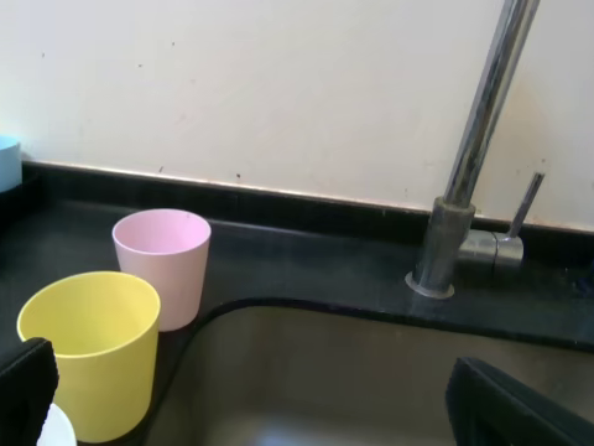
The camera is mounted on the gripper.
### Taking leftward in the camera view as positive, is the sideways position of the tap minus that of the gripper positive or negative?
Negative.

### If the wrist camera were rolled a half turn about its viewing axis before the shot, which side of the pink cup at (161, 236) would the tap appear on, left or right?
Left.

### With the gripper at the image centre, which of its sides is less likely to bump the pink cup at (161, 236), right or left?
Right.

